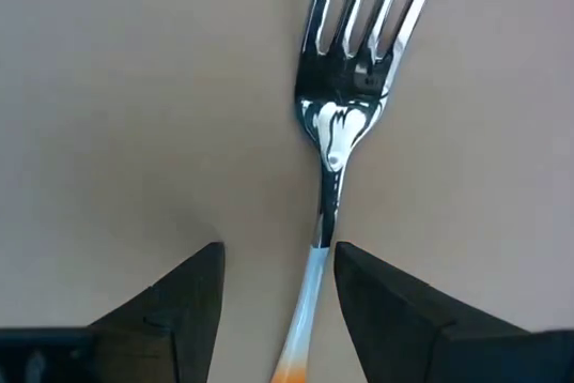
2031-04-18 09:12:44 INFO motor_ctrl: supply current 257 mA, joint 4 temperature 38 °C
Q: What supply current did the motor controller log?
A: The logged supply current was 257 mA.
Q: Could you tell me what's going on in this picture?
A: A shiny fork lies on a plain beige surface, with its handle running down between two dark gripper fingers. The handle shifts from pale bluish white to orange near the bottom edge. Nothing else is lying on the surface.
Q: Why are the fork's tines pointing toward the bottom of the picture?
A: They actually point toward the top.
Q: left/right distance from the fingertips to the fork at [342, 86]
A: right: 0.6 in
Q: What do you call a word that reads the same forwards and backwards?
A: A word that reads the same in both directions is called a palindrome.
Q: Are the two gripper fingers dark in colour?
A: Yes, both gripper fingers are black or very dark.
